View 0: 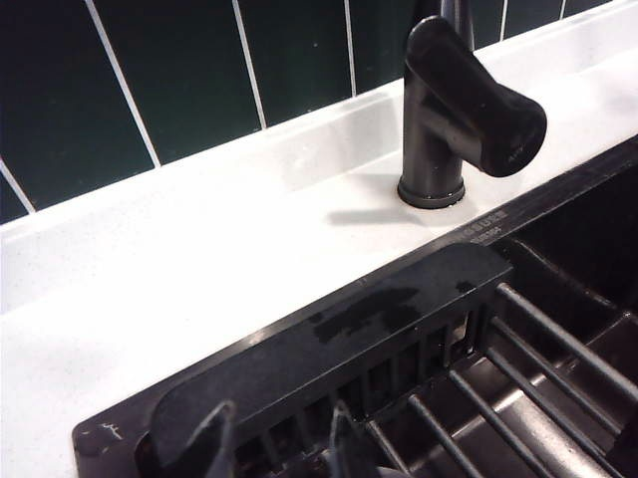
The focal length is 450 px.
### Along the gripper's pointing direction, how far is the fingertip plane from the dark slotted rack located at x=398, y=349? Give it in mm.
124 millimetres forward.

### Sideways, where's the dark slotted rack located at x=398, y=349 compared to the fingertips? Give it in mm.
It comes to 47 millimetres right.

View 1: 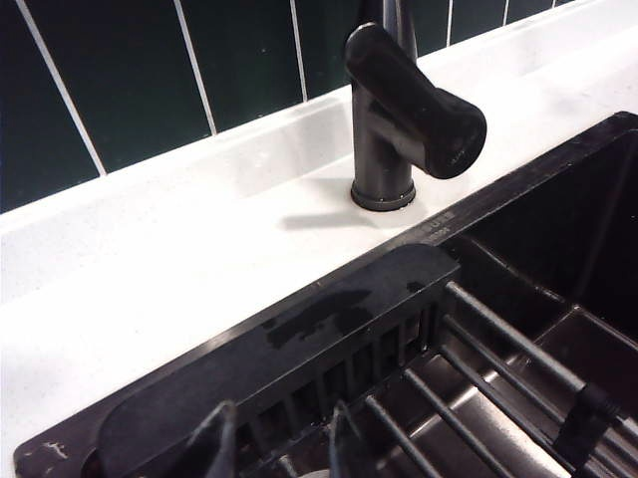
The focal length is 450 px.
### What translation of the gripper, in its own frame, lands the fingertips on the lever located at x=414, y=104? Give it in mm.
The move is 49 millimetres right, 31 millimetres up and 158 millimetres forward.

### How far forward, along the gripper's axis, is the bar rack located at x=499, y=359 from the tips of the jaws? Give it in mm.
138 millimetres ahead.

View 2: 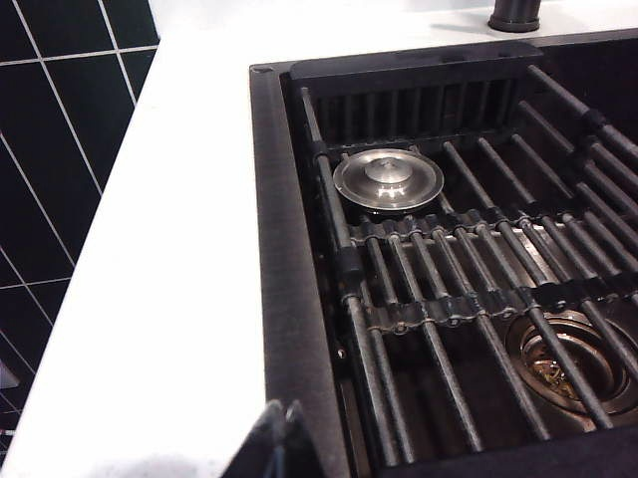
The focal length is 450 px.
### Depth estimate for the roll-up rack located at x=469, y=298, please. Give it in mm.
It's about 273 millimetres away.

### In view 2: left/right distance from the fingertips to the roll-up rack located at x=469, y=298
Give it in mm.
93 millimetres right, approximately.

